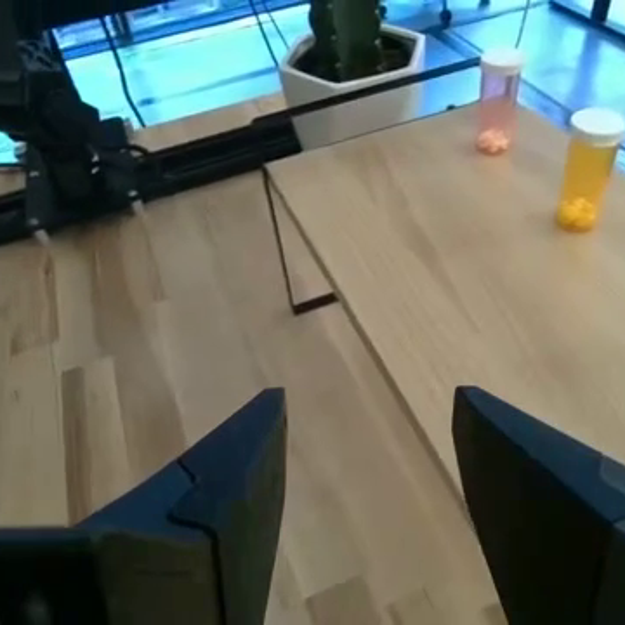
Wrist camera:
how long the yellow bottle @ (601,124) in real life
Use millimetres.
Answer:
I make the yellow bottle @ (601,124) about 65 millimetres.
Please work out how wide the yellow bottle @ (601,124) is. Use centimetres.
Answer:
About 2 centimetres, judging by the image.
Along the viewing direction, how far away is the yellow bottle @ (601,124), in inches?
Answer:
I'd say 11 inches.
